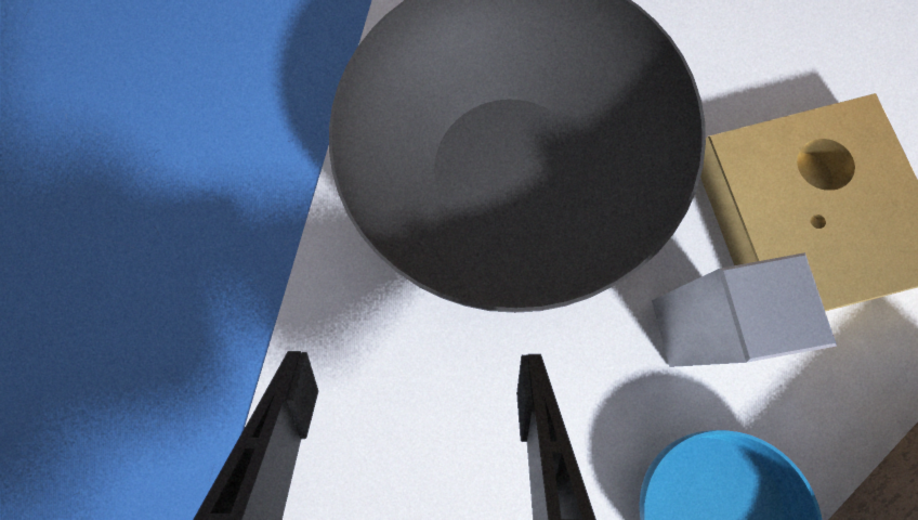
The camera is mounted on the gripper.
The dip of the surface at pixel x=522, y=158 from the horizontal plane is 0 degrees.
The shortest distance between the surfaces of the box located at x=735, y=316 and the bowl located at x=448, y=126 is 1.2 centimeters.
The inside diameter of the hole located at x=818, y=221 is 0.5 centimeters.
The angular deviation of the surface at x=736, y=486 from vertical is 90 degrees.
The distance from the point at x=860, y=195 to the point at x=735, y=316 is 9.0 centimeters.
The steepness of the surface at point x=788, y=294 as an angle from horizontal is 0 degrees.
